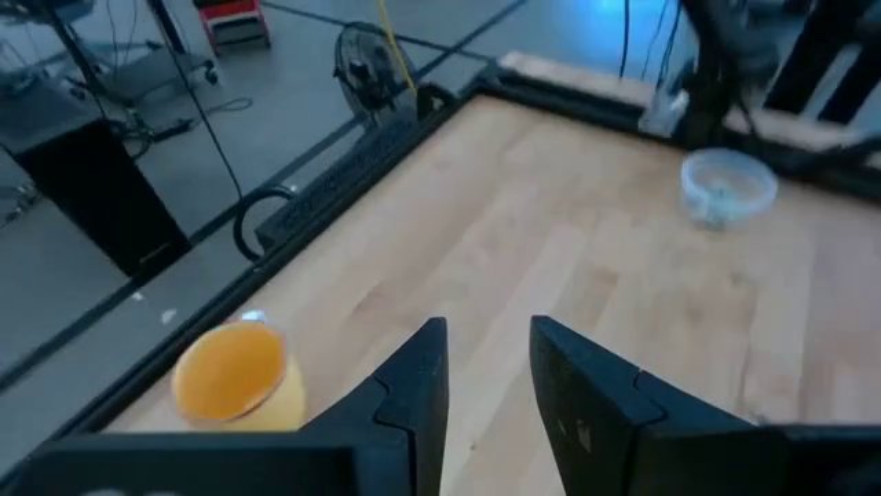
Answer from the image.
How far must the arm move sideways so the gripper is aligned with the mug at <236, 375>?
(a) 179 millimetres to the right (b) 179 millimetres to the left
b
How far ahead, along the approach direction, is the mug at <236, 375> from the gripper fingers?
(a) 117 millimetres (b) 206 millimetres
b
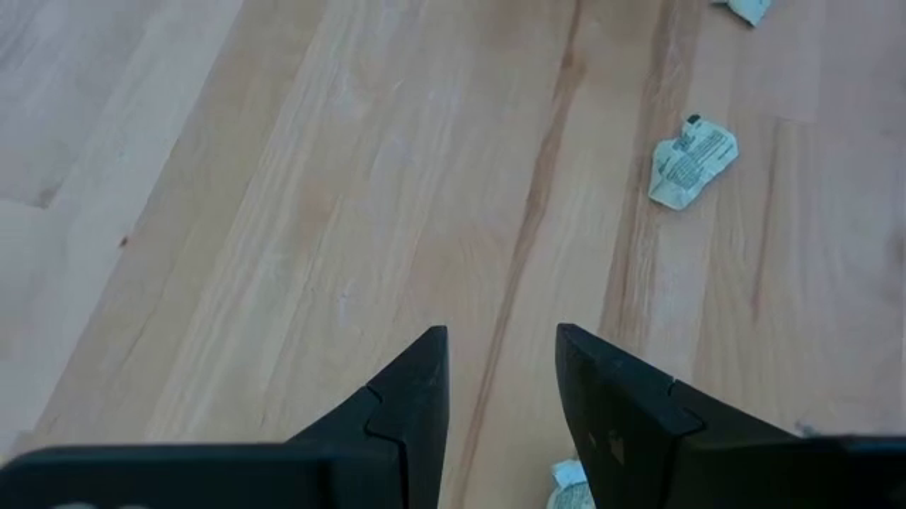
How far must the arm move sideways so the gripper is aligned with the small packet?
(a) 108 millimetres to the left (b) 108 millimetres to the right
b
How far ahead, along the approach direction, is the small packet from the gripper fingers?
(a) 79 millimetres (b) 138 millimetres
b
